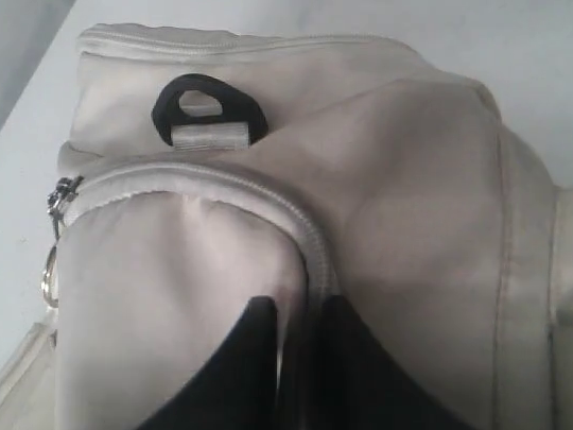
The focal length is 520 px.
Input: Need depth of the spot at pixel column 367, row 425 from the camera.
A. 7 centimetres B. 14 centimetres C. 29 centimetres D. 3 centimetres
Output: A. 7 centimetres
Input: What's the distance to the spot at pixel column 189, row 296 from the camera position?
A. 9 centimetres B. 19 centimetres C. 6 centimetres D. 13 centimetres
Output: D. 13 centimetres
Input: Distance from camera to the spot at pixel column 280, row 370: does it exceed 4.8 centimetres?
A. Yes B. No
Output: A. Yes
